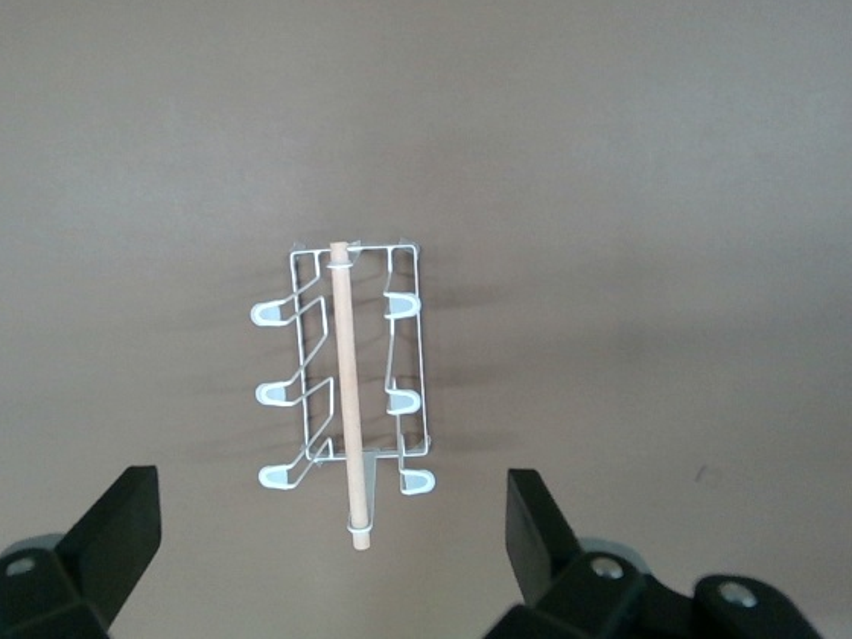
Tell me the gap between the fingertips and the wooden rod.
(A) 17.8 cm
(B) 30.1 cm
B
